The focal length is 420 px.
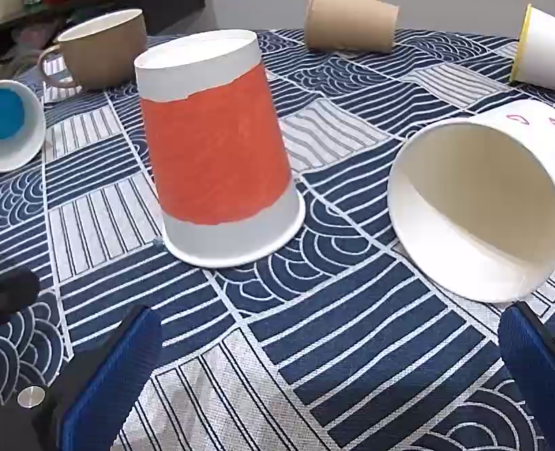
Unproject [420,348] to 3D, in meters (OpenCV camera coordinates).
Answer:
(0.053, 0.047, 0.147)

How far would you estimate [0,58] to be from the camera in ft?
3.376

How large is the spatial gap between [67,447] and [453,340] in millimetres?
135

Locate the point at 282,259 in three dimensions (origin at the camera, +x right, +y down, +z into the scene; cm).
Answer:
(0.2, 1.6, 19.4)

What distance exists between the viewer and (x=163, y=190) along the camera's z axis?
0.599 feet

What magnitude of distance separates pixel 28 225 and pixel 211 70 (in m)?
0.179

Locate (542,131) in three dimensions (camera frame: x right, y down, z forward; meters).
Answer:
(0.103, -0.035, 0.137)

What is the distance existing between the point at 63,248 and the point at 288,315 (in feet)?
0.457

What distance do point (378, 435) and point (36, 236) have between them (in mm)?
221

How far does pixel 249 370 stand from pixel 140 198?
0.456ft

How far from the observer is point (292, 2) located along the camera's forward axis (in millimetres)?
955

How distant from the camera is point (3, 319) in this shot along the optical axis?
5.66 inches

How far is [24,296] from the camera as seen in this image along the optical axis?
16.2 centimetres

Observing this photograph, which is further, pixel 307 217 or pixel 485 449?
pixel 307 217

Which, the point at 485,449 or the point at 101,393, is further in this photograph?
the point at 485,449

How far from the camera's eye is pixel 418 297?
0.165 metres

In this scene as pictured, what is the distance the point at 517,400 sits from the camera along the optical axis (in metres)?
0.122

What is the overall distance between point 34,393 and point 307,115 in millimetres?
263

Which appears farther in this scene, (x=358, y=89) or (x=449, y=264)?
(x=358, y=89)

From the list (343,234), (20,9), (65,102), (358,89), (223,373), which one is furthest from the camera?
(20,9)

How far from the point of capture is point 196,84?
14.7 centimetres

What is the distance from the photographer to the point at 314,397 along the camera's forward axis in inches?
5.49

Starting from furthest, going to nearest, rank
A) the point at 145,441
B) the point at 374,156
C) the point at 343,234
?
the point at 374,156 → the point at 343,234 → the point at 145,441
